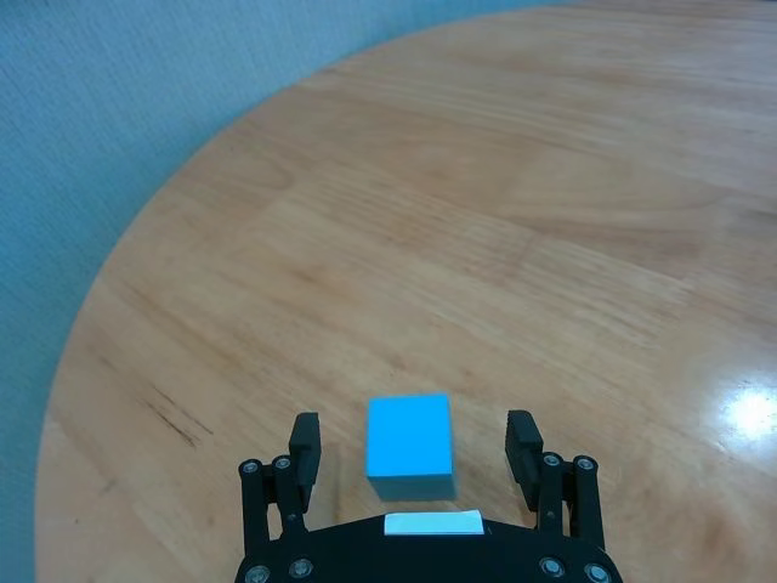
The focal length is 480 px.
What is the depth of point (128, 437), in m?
0.226
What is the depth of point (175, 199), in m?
0.345
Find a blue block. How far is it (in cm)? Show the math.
Pixel: (408, 428)
Opposite edges: (408, 397), (411, 500)
Apparent size = sqrt((411 - 408)**2 + (500 - 397)**2) = 103 px
Actual size ~ 3.9 cm
Distance from the camera = focal length * actual size / apparent size = 480 * 3.9 / 103 = 18.2 cm
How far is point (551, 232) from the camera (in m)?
0.261
